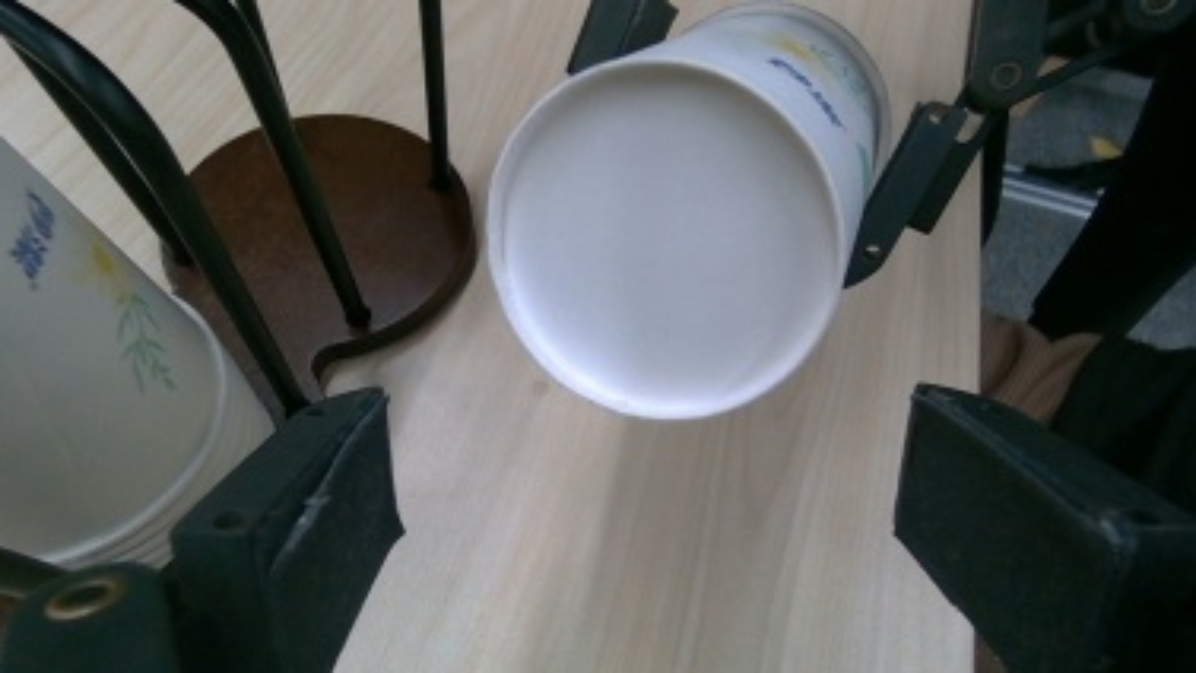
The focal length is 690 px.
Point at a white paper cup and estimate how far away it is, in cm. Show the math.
Location: (686, 176)
Edge pixels: (510, 146), (849, 254)
Span in the image = sqrt((849 - 510)**2 + (254 - 146)**2) = 356 px
True span ~ 5.0 cm
Distance from the camera = focal length * true span / span in the image = 690 * 5.0 / 356 = 9.7 cm
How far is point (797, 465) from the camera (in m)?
0.23
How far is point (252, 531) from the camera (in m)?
0.06
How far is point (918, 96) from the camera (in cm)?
32.4
